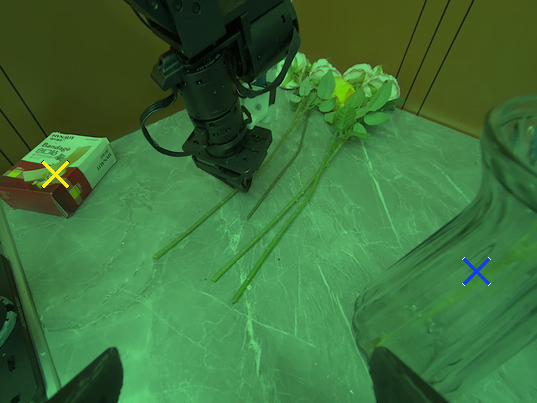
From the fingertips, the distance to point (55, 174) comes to 409 mm.
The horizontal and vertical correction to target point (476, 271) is 128 mm right and 1 mm up.
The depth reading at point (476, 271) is 137 mm.
